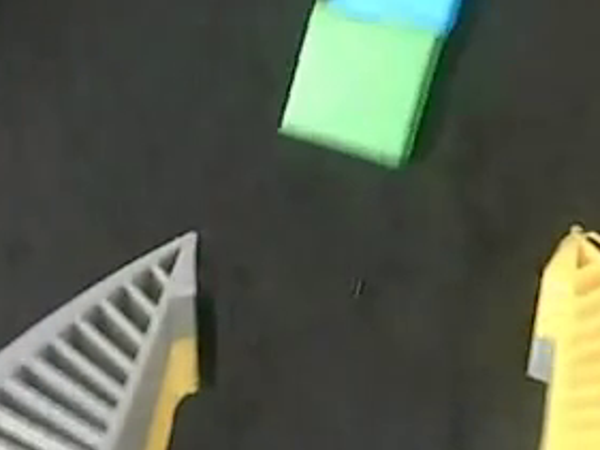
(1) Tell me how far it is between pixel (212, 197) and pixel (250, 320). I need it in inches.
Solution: ~1.4 inches
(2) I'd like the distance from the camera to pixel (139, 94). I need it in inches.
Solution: ~11.0 inches
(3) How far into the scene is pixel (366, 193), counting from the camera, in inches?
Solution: ~10.1 inches
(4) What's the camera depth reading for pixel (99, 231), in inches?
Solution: ~11.3 inches
